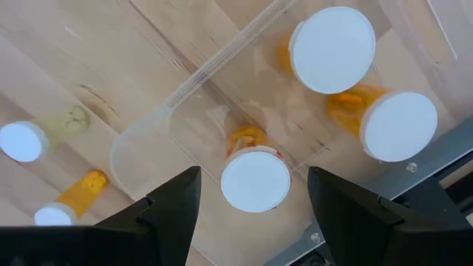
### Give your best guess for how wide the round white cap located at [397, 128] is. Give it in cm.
About 4.5 centimetres, judging by the image.

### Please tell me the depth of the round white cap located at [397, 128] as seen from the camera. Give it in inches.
It's roughly 5.7 inches from the lens.

